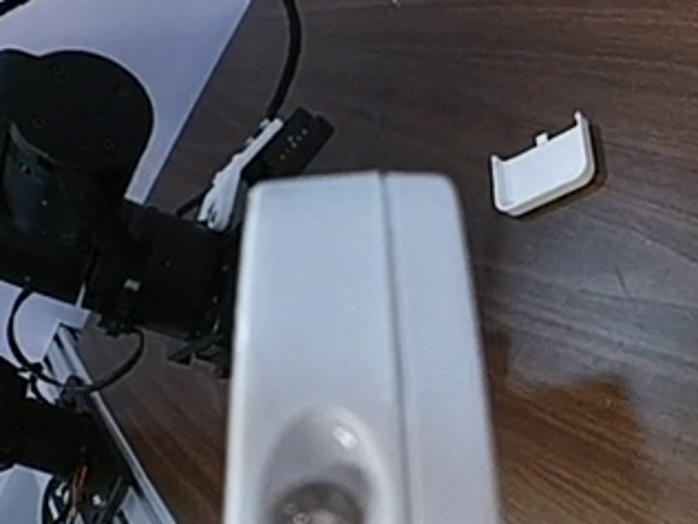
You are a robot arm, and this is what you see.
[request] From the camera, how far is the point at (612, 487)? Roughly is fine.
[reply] Somewhere near 28 centimeters.
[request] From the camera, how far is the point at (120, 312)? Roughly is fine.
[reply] Somewhere near 33 centimeters.
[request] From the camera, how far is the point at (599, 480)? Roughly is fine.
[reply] Somewhere near 29 centimeters.
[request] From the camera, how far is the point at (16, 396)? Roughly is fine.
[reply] Somewhere near 58 centimeters.
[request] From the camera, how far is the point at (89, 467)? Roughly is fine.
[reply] Somewhere near 61 centimeters.
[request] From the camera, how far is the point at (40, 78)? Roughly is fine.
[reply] Somewhere near 26 centimeters.
